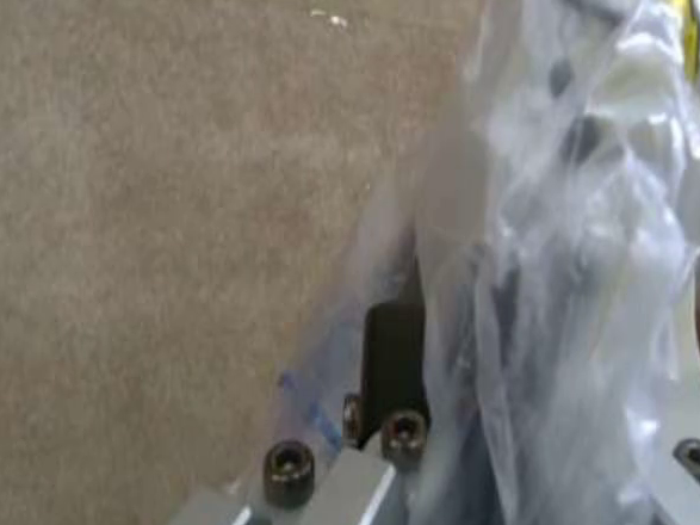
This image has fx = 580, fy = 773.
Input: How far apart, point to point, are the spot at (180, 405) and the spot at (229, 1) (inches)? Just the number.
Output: 12.2
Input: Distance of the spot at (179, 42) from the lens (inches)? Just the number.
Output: 21.2
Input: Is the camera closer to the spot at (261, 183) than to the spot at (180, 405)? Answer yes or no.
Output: no
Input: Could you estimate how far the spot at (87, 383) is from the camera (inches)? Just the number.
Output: 15.8
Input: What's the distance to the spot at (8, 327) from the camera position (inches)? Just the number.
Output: 15.7
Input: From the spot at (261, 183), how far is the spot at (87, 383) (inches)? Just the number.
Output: 7.3
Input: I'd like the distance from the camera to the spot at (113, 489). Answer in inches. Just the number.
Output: 15.0
